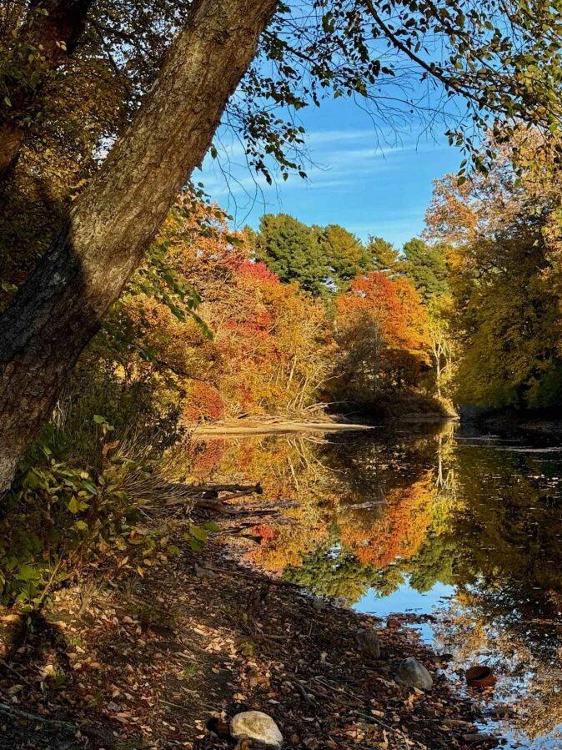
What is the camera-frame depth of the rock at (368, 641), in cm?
553.1
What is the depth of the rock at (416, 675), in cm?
501.6
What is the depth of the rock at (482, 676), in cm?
517.6
